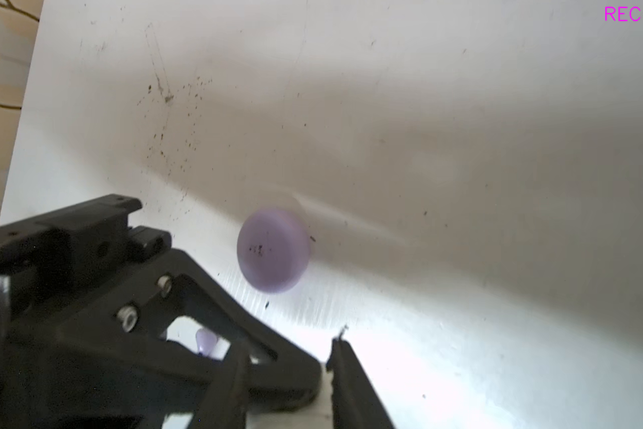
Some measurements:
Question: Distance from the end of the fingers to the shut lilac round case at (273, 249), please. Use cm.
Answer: 10.2 cm

